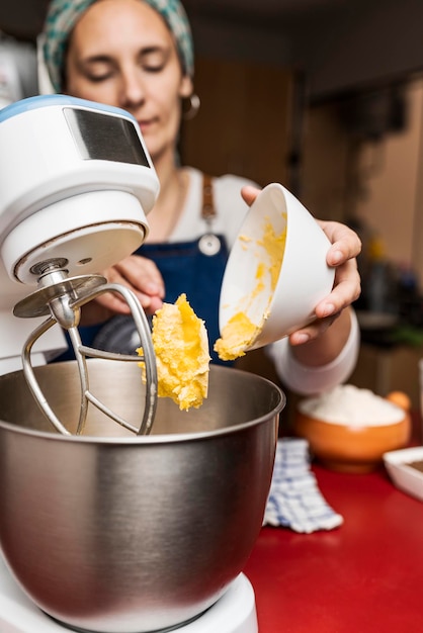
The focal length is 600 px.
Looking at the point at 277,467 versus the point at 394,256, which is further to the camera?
the point at 394,256

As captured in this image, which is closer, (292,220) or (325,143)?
(292,220)

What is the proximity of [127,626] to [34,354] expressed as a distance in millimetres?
306

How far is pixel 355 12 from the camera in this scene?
3170 millimetres

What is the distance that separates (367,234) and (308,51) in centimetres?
115

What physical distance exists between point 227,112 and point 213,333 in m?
2.21

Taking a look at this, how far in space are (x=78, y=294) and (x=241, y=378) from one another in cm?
18

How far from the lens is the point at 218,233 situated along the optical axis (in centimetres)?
123

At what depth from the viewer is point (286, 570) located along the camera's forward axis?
635mm

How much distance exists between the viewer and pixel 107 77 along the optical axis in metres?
1.05

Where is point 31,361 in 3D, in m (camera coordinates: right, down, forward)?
(-0.19, 0.05, 0.64)

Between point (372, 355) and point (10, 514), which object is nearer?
point (10, 514)

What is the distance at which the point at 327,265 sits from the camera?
606 millimetres

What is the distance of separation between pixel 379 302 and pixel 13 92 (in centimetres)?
273

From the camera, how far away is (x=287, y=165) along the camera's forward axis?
285cm

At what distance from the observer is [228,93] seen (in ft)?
9.75

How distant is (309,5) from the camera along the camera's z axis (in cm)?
319

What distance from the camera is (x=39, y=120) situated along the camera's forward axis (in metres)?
0.44

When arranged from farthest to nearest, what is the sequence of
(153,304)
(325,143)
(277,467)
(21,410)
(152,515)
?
(325,143) → (277,467) → (153,304) → (21,410) → (152,515)

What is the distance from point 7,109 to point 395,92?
323 cm

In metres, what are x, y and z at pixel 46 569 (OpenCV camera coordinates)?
(-0.12, 0.18, 0.43)

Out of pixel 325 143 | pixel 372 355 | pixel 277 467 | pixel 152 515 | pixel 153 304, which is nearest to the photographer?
pixel 152 515

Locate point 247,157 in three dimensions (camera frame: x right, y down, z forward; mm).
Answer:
(184, -816, 3057)
